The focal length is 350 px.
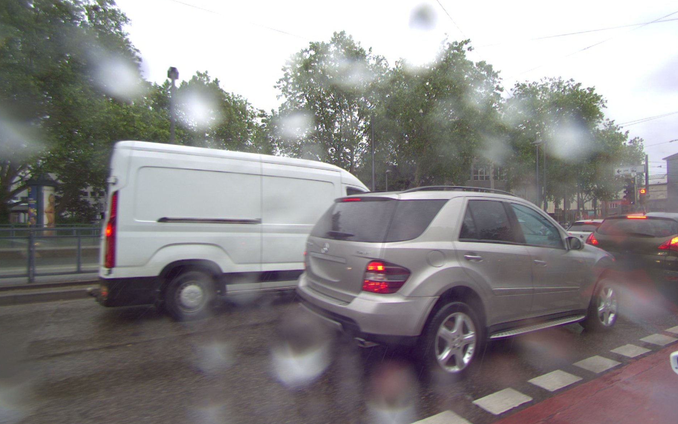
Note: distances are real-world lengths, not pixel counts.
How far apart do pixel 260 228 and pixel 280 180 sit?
0.82 metres

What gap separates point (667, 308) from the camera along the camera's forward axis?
608 cm

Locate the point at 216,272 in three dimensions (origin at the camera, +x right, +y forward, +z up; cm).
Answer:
(-178, 519, -84)

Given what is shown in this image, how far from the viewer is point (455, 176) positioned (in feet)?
160

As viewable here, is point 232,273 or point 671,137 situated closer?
point 232,273

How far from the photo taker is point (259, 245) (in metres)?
5.54

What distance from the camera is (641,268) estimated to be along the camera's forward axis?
6517 millimetres

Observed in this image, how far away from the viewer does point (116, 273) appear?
4.62 metres

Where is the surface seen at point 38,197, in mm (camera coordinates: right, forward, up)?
(-21147, 25235, 955)

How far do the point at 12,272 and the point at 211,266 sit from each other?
5.88 metres

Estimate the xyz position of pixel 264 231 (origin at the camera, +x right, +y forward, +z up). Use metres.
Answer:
(-1.17, 5.60, -0.30)

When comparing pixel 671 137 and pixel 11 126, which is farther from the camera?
pixel 11 126

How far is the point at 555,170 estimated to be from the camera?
157 feet

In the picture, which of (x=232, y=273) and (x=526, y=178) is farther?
(x=526, y=178)

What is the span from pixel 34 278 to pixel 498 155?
165ft

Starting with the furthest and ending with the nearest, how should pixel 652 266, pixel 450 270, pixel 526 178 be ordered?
pixel 526 178 > pixel 652 266 > pixel 450 270

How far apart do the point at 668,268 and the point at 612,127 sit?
173 ft

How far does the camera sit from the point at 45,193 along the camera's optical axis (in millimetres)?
25585

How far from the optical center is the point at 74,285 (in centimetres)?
694

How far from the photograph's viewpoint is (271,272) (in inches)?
222

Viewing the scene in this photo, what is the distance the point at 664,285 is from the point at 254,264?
719cm

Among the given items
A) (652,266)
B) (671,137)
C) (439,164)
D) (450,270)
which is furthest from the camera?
(439,164)

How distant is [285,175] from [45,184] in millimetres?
28164
